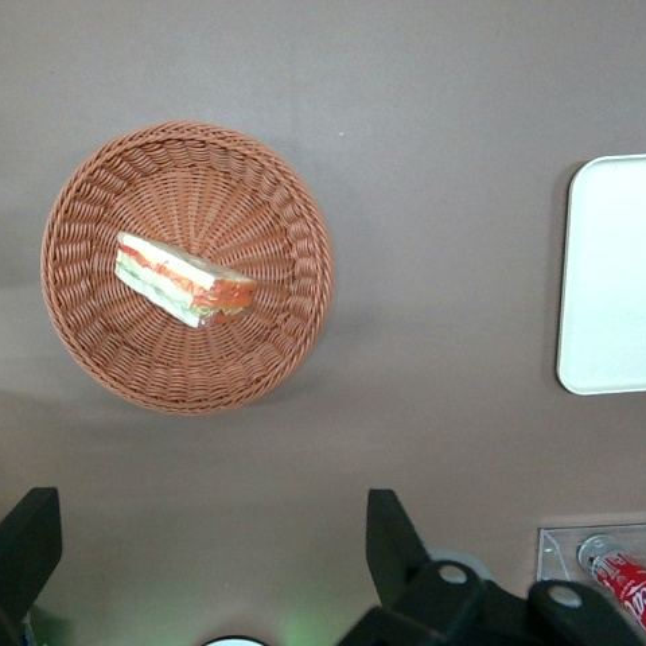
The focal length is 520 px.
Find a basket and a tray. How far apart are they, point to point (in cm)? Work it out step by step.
Basket: at (90, 337), depth ≈ 55.7 cm
Tray: at (627, 276), depth ≈ 57.8 cm
Offset across the image ≈ 59.5 cm
Depth offset = 57.8 - 55.7 = 2.1 cm
Distance = √(offset across the image² + depth offset²) = √(59.5² + 2.1²) = 59.5 cm
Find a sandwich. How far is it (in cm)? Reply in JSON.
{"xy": [182, 279], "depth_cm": 46.7}
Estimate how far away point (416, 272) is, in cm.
57.9
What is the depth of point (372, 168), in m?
0.55
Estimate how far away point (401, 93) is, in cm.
53.7
